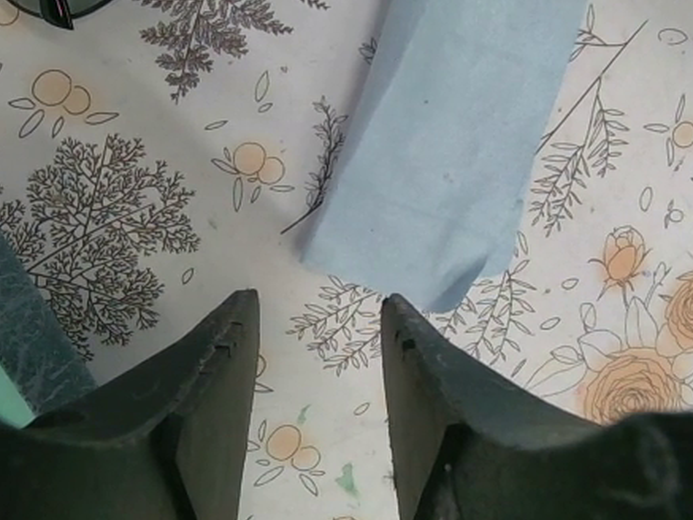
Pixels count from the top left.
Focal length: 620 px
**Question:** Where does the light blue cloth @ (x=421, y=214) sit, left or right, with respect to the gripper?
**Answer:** Right.

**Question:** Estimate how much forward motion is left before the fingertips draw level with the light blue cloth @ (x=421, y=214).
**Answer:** 5.2 cm.

